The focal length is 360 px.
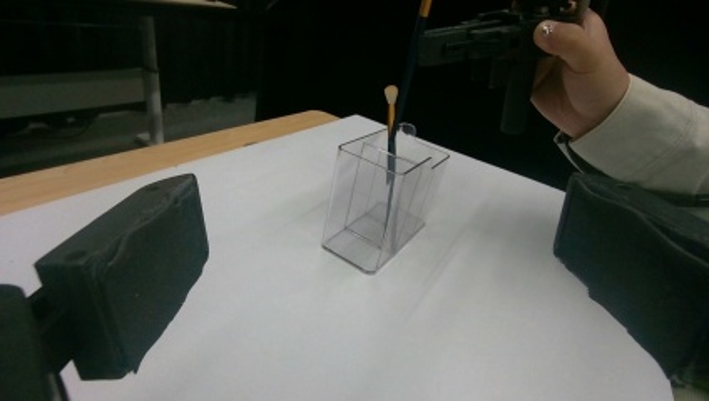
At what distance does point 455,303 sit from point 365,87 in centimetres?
102.3

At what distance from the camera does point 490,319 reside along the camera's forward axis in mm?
303

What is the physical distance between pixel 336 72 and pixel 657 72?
2.979ft

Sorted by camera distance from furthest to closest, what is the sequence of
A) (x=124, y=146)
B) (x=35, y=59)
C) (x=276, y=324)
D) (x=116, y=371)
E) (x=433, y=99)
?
(x=124, y=146), (x=35, y=59), (x=433, y=99), (x=276, y=324), (x=116, y=371)

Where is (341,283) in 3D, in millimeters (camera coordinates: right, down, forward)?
(-11, 70, 308)

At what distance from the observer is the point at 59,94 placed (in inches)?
55.92

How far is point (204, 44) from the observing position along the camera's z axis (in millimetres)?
2314

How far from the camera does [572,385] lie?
260mm

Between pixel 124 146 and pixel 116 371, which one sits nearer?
pixel 116 371

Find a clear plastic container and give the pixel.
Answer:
(360, 196)

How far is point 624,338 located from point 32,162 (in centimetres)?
200.1

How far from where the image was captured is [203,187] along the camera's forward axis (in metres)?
0.394

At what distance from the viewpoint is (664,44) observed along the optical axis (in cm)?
72.1

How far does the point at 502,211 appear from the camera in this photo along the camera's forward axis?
486 millimetres

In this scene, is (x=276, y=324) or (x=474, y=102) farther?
(x=474, y=102)

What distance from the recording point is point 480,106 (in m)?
0.955

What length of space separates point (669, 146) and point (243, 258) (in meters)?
0.403

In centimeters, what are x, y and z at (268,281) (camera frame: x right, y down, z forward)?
(-7.0, 6.5, 29.3)
